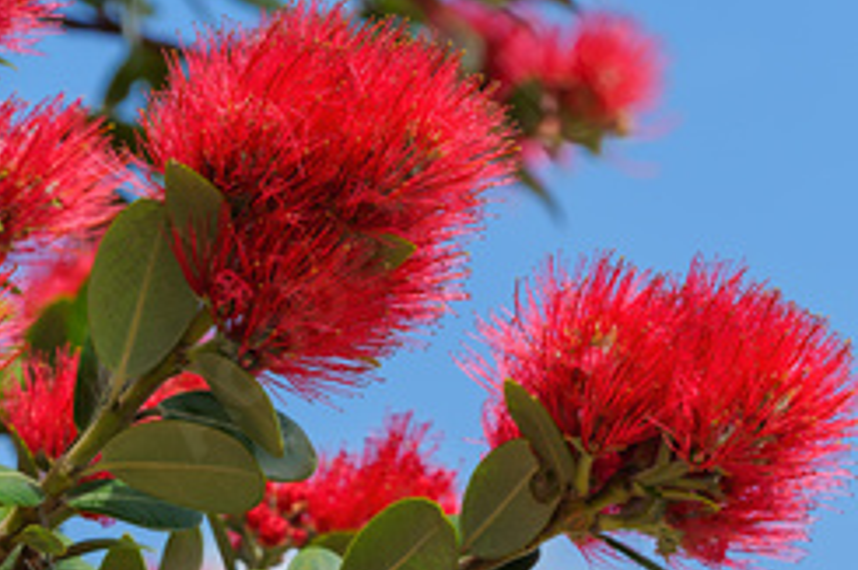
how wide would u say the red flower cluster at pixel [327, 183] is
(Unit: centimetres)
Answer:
10.2 centimetres
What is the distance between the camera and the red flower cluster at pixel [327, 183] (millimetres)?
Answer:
850 millimetres
